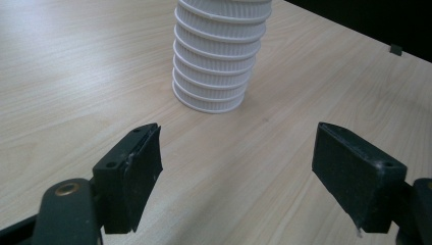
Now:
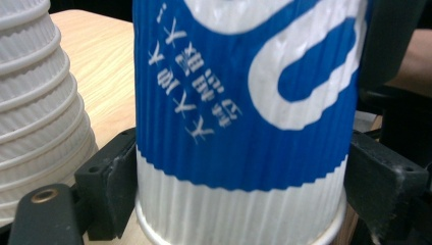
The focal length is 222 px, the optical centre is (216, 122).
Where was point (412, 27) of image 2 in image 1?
moved
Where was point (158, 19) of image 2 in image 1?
moved
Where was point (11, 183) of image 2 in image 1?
[227, 38]
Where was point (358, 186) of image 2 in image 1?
on the gripper
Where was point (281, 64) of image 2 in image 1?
out of view
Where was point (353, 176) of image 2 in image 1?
on the gripper
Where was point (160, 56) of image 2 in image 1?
moved
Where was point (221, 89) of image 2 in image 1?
out of view
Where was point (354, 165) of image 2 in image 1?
on the gripper
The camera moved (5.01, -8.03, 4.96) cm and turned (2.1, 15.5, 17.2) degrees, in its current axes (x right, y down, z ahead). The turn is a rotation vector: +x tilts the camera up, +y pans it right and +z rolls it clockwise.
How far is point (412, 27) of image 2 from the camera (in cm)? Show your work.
In image 1: it moved, so can't triangulate
Depth ~ 4.0 cm
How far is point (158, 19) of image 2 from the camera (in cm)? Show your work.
In image 1: it moved, so can't triangulate
Depth ~ 5.4 cm
